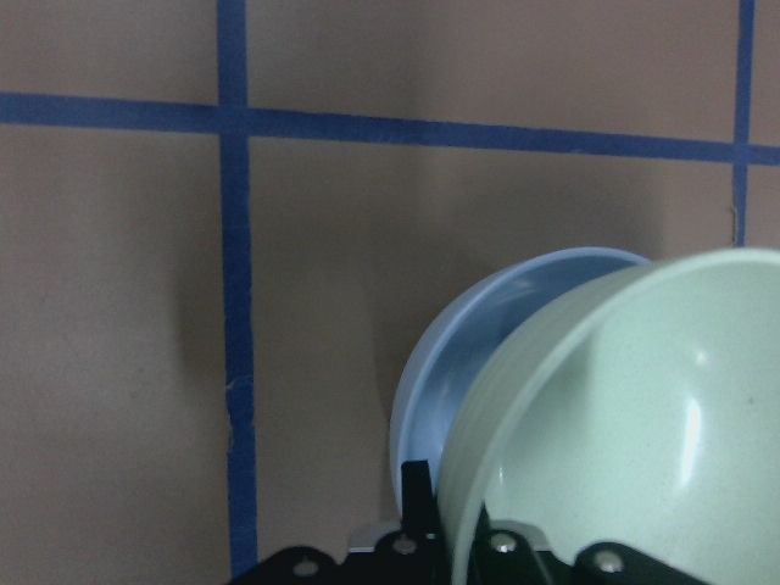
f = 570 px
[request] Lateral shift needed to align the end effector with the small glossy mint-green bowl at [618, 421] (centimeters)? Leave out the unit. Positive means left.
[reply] -5.5
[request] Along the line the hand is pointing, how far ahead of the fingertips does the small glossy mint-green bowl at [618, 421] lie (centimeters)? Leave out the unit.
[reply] 1.2
